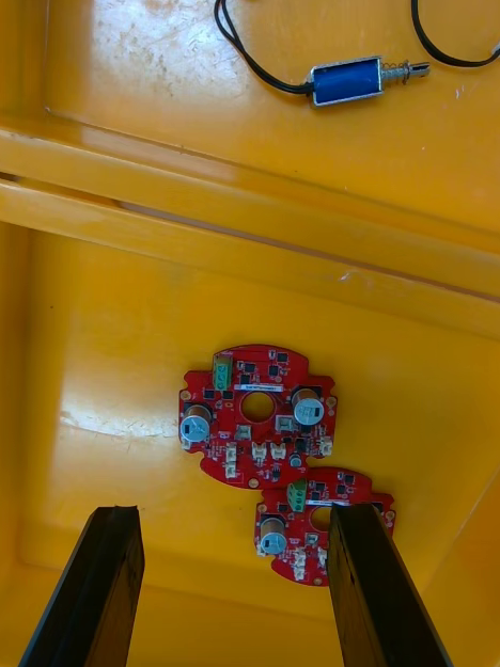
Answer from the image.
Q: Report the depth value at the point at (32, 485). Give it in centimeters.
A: 28.1 cm.
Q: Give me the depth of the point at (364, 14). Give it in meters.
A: 0.176 m.
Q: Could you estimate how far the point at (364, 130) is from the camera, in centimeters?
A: 19.4 cm.
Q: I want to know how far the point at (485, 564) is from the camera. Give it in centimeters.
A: 26.7 cm.
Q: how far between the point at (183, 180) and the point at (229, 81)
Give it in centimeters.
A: 7.5 cm.
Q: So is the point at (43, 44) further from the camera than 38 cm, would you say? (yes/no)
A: No.
